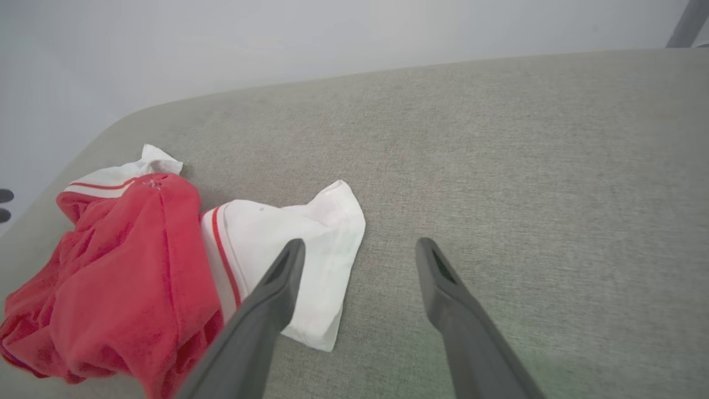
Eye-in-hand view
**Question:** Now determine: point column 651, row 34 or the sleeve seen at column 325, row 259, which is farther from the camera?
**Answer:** point column 651, row 34

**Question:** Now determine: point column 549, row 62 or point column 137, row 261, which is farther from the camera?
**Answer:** point column 549, row 62

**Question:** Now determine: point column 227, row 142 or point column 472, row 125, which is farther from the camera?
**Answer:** point column 227, row 142

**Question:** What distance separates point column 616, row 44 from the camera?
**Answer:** 38.2 cm

